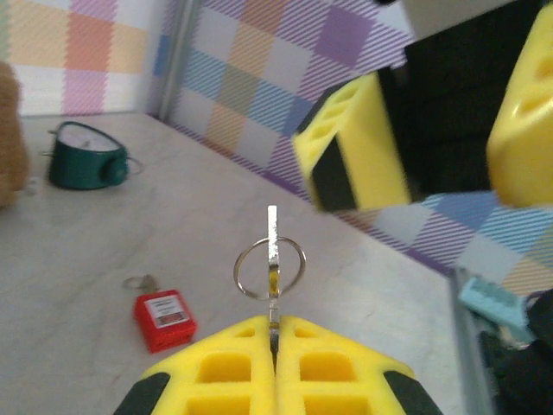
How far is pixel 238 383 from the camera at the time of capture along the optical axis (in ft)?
0.198

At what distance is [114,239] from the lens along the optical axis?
36.6 cm

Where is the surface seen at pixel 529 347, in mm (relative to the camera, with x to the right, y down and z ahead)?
(287, 154, 375)

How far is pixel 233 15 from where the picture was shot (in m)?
0.705

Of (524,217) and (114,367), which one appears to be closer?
(114,367)

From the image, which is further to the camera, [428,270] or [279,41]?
[279,41]

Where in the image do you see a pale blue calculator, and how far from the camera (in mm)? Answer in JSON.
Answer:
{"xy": [492, 298], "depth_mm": 547}

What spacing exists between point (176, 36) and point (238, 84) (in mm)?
169

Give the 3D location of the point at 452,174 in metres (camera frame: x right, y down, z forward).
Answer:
(0.079, -0.015, 0.147)

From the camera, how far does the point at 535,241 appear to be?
23.91 inches

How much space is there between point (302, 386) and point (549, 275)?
75.4cm

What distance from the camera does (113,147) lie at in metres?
0.439

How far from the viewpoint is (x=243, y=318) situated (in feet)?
1.105

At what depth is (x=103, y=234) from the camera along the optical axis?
1.201ft

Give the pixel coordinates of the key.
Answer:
[274, 251]

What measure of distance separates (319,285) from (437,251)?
36.4 cm

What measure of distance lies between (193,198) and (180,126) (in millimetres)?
385

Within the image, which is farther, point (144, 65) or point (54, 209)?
point (144, 65)

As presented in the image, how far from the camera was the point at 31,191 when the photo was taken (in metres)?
0.347
